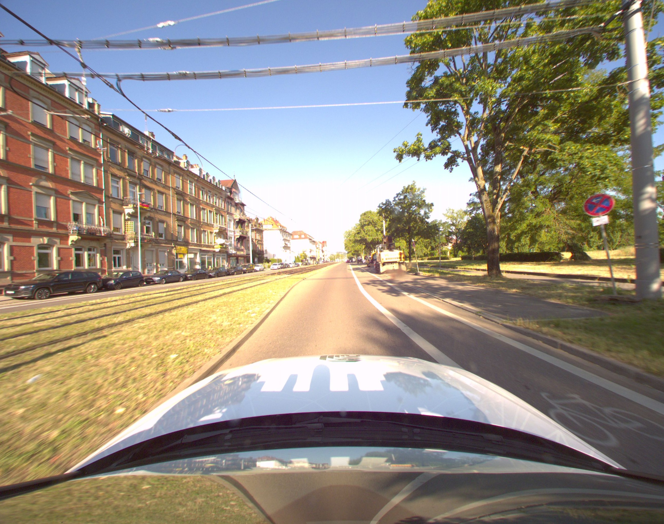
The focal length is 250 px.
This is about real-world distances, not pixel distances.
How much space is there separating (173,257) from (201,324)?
109 feet

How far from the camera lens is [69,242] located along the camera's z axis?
68.4 feet

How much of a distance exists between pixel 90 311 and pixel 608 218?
3148cm

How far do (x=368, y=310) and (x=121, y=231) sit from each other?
29.9 metres

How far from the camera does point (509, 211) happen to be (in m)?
20.2

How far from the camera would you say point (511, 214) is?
19885 millimetres

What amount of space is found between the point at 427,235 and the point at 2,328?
1235 inches

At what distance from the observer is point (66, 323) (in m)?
6.63

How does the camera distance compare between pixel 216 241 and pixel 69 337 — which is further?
pixel 216 241

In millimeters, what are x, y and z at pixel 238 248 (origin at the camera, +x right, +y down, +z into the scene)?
(-20942, -2499, 52804)

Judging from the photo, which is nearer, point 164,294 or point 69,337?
point 69,337

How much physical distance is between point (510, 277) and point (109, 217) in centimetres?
3437

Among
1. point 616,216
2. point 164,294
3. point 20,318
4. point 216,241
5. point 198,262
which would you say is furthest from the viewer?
point 216,241

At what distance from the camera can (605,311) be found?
5.96m

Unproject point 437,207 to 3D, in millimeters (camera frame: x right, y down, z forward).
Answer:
(12965, -6699, 31971)

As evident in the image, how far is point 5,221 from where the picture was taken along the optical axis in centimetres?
1699

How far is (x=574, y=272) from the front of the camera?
502 inches

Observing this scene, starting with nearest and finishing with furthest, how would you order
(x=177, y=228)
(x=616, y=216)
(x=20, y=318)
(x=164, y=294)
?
(x=20, y=318)
(x=164, y=294)
(x=616, y=216)
(x=177, y=228)

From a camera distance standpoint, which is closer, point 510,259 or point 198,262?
point 510,259

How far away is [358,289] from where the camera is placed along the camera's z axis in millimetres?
13589

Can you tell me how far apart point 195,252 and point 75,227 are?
17.2 m

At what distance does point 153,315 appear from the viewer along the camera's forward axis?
23.7 ft

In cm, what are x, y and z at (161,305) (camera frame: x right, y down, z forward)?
(-644, 161, 912)
